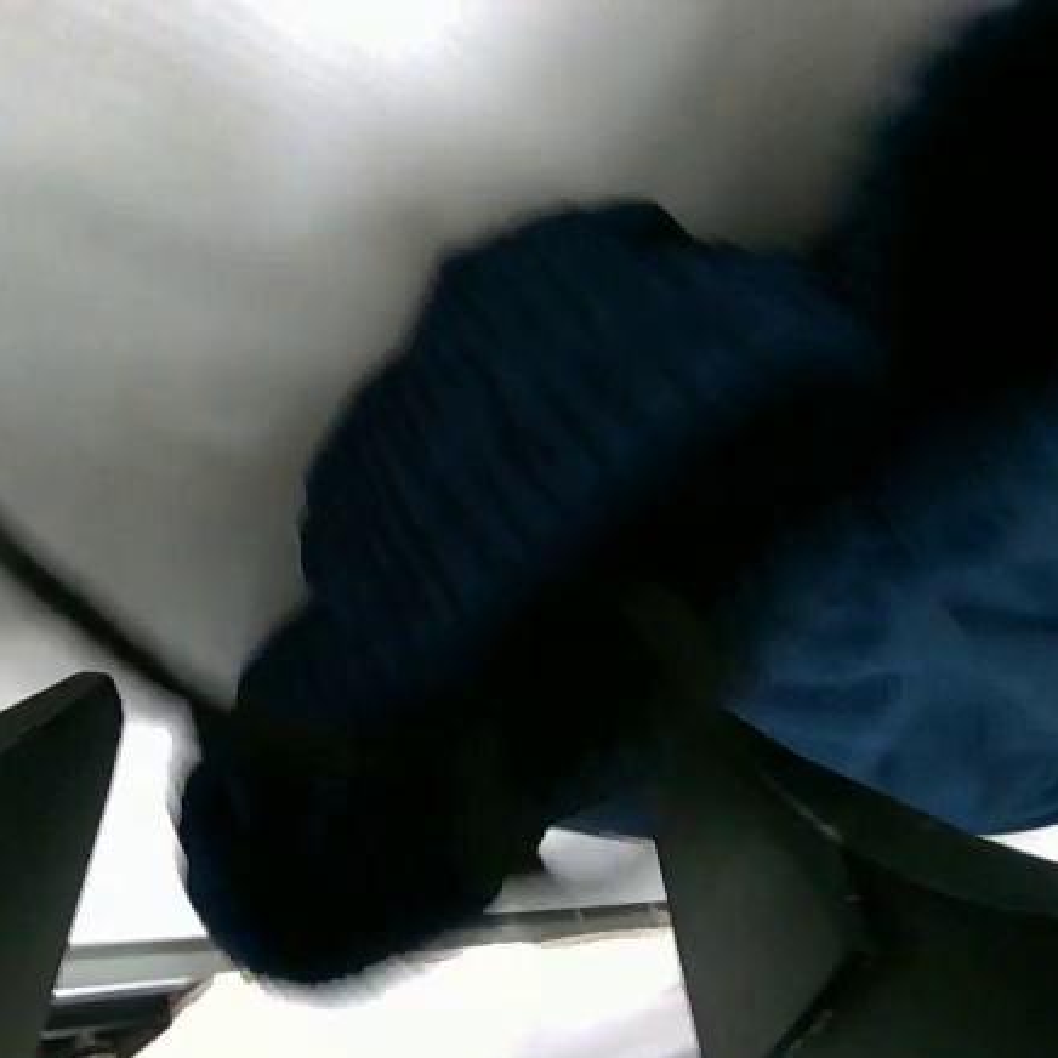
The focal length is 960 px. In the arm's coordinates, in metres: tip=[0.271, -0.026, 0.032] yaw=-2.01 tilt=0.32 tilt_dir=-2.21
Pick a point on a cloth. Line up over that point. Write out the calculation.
Cloth: at (615, 418)
Spot straight below the gripper: (328, 569)
Offset right in the image ≈ 0.029 m
Offset up in the image ≈ 0.056 m
Image right, in the arm's axes = (cos(yaw), sin(yaw)) = (cos(-2.01), sin(-2.01)) = (-0.425, -0.905)
Image up, in the arm's axes = (-sin(yaw), cos(yaw)) = (0.905, -0.425)
Move = offset right * image right + offset up * image up = 0.029 * (-0.425, -0.905) + 0.056 * (0.905, -0.425) = (0.038, -0.050) m
New position = tip + move = (0.271, -0.026) + (0.038, -0.050) = (0.309, -0.076) m
Length of the move = sqrt(0.038^2 + (-0.050)^2) = 0.063 m
Lined up already (within 0.02 m)? 0.063 >= 0.02, so no
